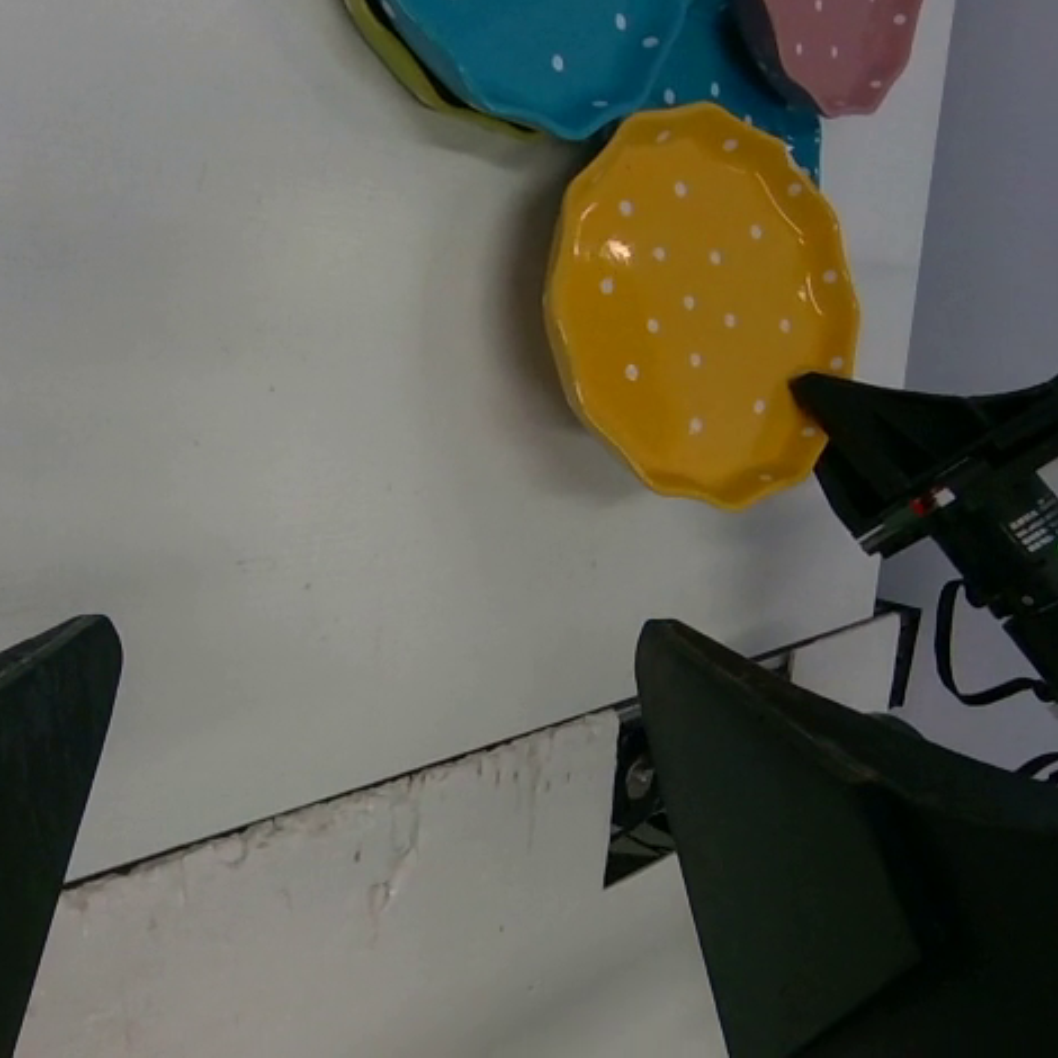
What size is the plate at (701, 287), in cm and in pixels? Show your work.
Real size ≈ 18.7 cm
Edge pixels: (663, 492), (741, 122)
Apparent size = √((741 − 663)² + (492 − 122)²) = 378 px
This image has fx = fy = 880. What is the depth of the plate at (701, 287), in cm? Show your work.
Distance from the camera = focal length × real size ÷ apparent size = 880 × 18.7 ÷ 378 = 43.5 cm
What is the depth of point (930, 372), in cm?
75.2
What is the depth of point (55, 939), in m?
0.345
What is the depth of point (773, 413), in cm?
45.5
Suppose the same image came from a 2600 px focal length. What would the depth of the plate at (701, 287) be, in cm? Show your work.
Distance from the camera = focal length × real size ÷ apparent size = 2600 × 18.7 ÷ 378 = 128.6 cm
